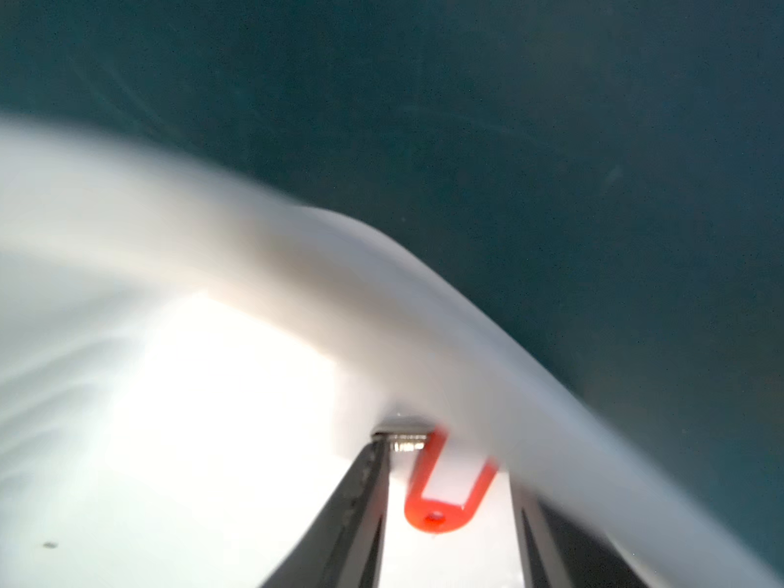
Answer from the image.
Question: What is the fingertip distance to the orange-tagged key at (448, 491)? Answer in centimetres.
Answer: 0.4 centimetres

